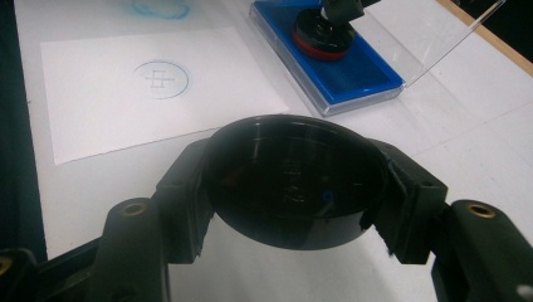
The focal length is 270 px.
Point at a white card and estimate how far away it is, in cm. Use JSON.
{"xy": [141, 89], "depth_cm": 18.7}
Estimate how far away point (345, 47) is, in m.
0.22
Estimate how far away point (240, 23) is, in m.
0.26
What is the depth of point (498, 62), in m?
0.34
